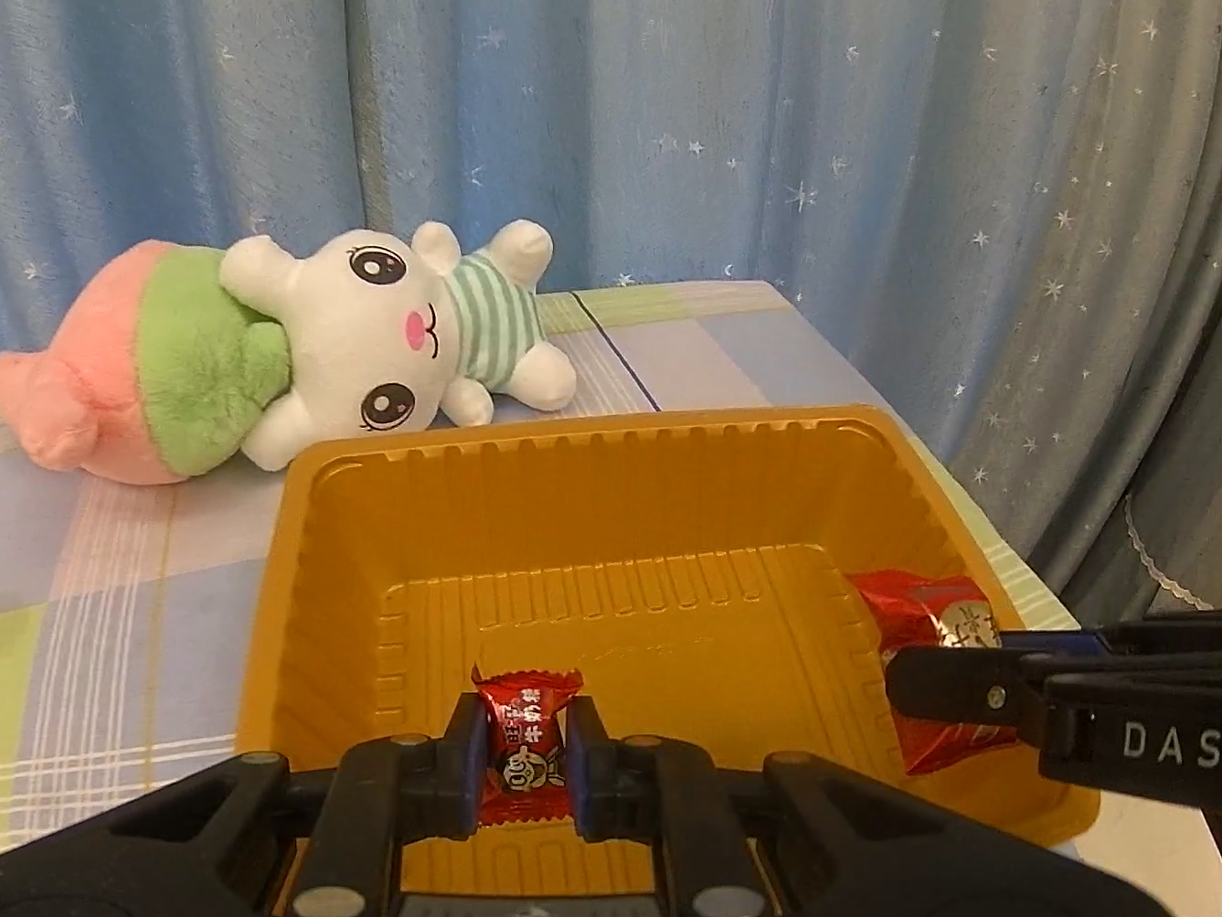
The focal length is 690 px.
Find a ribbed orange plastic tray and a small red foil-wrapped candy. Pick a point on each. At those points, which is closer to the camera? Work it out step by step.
Ribbed orange plastic tray: at (672, 557), depth ≈ 31.9 cm
Small red foil-wrapped candy: at (525, 784), depth ≈ 14.2 cm
Depths: 14.2 < 31.9
Closer: small red foil-wrapped candy
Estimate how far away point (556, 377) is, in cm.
38.8
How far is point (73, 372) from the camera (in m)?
0.28
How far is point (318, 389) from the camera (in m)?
0.34
